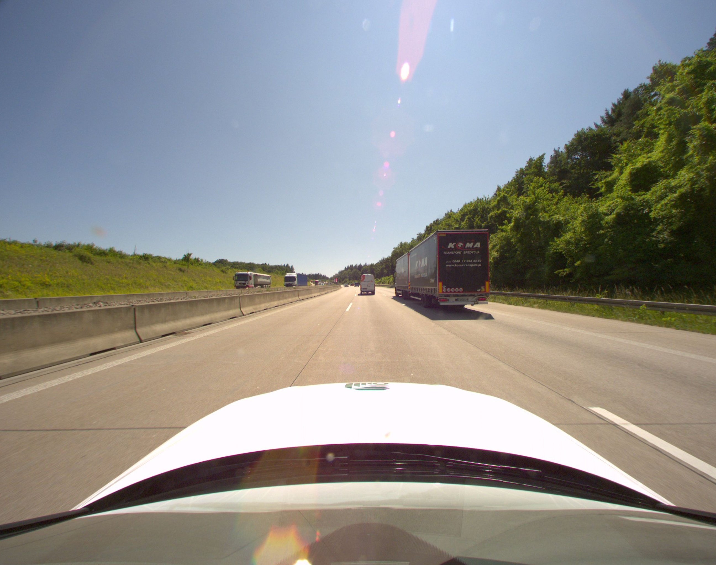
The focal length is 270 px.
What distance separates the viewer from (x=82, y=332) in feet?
19.2

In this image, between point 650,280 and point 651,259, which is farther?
point 651,259

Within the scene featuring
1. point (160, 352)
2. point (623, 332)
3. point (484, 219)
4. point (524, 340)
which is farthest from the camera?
point (484, 219)

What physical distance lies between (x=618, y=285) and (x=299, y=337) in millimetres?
17966

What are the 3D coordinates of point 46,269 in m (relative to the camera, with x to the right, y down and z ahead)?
(-32.64, -1.21, 27.60)

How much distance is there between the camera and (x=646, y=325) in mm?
9008

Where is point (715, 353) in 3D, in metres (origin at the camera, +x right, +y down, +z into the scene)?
(7.30, 1.48, 5.55)

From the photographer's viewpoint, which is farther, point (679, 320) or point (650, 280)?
point (650, 280)

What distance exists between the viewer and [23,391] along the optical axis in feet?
13.0

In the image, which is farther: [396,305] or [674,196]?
[396,305]

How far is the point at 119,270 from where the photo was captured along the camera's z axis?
120 ft

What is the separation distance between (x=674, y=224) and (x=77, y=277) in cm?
4791

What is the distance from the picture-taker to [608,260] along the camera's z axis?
14.5 metres

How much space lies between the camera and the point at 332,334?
8148 millimetres

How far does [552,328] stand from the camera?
28.6 ft

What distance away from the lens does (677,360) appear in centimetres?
504

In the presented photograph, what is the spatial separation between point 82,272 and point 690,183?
49707 millimetres

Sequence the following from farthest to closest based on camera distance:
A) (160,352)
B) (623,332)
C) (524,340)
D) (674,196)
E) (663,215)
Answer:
1. (663,215)
2. (674,196)
3. (623,332)
4. (524,340)
5. (160,352)

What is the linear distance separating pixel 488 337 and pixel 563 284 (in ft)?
53.6

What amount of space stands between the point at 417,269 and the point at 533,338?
1345 centimetres

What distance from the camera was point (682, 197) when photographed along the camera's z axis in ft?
36.8

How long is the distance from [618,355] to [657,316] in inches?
253

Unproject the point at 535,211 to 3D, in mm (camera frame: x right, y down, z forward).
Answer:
(14767, -5919, 22989)
